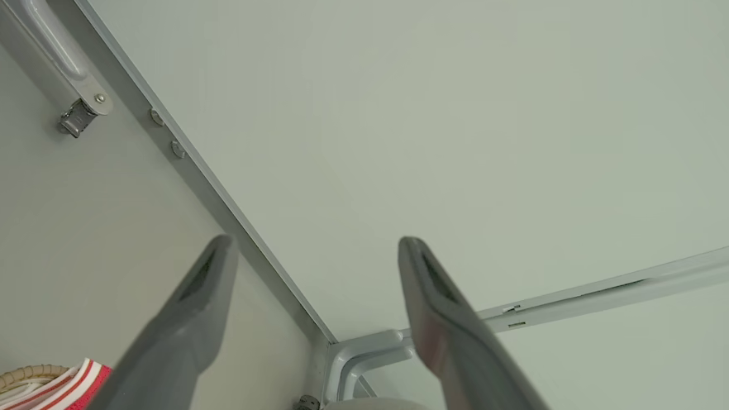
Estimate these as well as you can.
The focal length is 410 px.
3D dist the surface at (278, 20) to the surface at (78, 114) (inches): 12.5
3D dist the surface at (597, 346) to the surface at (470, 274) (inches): 14.1
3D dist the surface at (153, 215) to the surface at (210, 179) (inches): 5.0
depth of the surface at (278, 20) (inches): 23.2
